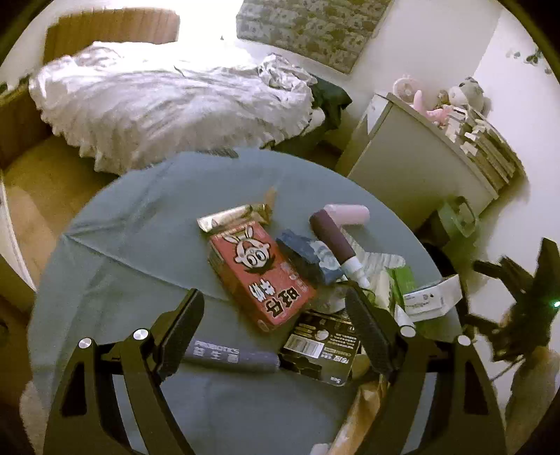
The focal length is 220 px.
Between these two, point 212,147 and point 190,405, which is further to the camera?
point 212,147

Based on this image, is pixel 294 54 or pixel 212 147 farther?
pixel 294 54

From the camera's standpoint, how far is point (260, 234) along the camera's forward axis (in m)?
0.19

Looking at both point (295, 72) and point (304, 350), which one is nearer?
point (304, 350)

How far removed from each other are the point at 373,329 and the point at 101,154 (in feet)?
2.75

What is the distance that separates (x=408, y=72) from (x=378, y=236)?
1.75 metres

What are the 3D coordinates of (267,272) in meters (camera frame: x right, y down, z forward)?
(-0.006, 0.030, 0.166)

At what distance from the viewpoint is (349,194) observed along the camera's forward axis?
351 mm

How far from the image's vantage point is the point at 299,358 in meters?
0.15

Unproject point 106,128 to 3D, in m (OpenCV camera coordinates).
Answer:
(-0.552, -0.346, 0.479)

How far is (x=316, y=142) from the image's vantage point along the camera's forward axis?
1345 millimetres

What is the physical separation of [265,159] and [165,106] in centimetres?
42.9

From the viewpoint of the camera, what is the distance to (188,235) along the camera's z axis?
0.19 meters

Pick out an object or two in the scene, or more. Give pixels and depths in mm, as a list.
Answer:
- black barcoded pack [322,347]: 152 mm
- dark blue packet [308,256]: 174 mm
- green canister [459,217]: 513 mm
- round grey-blue table [140,245]: 165 mm
- maroon tube [333,238]: 238 mm
- black bin [438,256]: 507 mm

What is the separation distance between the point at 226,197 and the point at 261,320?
0.14m

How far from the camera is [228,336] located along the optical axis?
0.15 metres

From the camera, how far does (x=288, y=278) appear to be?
16.9cm

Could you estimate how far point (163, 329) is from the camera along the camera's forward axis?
7.2cm
